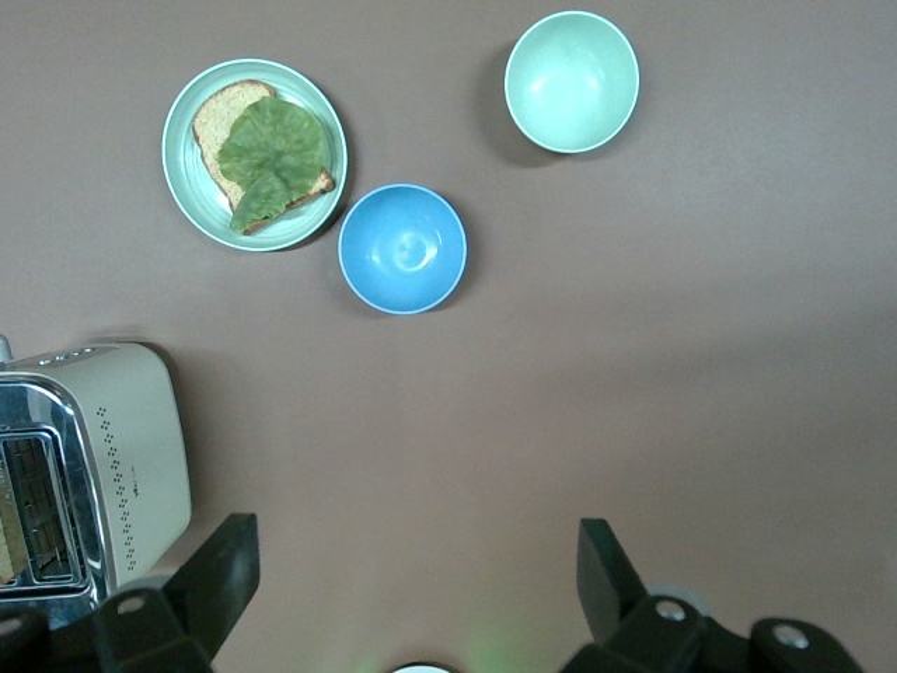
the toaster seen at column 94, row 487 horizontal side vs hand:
Left.
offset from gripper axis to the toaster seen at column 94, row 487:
Left: 31 cm, down: 9 cm.
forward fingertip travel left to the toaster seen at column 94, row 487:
31 cm.
